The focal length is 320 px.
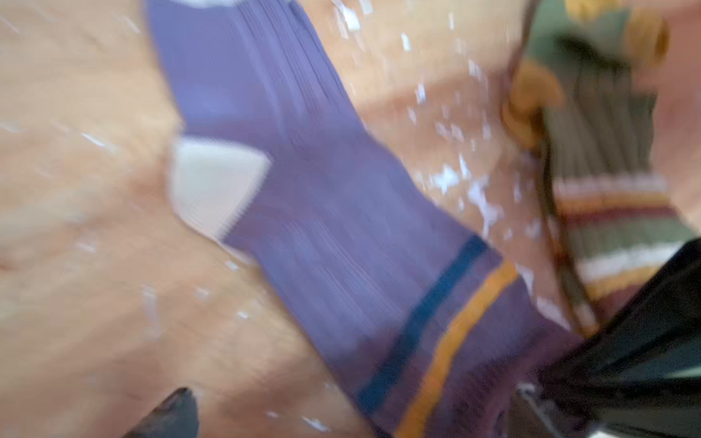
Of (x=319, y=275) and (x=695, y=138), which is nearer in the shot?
(x=319, y=275)

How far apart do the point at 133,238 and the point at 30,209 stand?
4.7 cm

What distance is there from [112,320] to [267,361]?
2.65 inches

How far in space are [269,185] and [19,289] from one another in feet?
0.36

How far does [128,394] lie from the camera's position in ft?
0.41

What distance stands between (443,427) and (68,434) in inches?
5.66

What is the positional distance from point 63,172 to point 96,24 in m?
0.10

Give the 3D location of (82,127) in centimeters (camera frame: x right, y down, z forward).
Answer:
(-14.0, -4.5, 16.6)

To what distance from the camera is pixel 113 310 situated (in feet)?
0.45

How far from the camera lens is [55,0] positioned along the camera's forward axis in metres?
0.19

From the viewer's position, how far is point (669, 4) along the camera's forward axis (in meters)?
0.33

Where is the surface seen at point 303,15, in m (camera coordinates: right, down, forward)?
(-0.031, -0.126, 0.214)

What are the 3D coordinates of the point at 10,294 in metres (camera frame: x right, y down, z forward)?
(-0.141, 0.030, 0.131)

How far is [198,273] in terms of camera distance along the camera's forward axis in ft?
0.48

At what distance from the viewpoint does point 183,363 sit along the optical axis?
0.433ft

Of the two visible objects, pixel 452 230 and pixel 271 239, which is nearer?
pixel 271 239

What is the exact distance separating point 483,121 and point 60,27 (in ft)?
0.88

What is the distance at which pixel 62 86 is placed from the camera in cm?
17.3

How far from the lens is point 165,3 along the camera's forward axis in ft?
0.65

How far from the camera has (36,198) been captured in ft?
0.48

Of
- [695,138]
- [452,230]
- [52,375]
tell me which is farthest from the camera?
[695,138]

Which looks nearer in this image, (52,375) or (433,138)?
(52,375)

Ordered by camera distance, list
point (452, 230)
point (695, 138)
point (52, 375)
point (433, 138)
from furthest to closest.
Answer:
point (695, 138) → point (433, 138) → point (452, 230) → point (52, 375)
